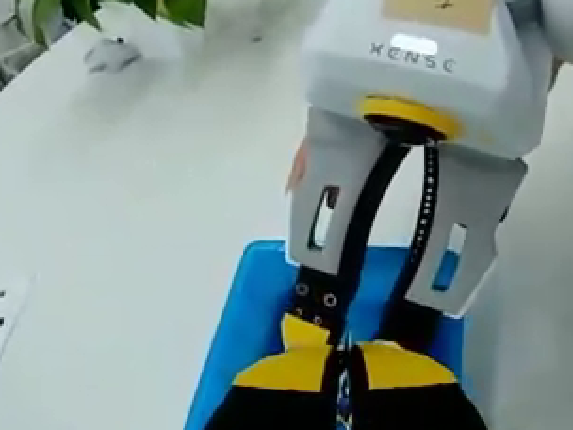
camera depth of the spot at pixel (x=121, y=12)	538 millimeters
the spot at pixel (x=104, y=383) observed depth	249 millimeters
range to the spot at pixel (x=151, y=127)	451 millimeters
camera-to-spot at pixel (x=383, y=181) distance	150 millimeters
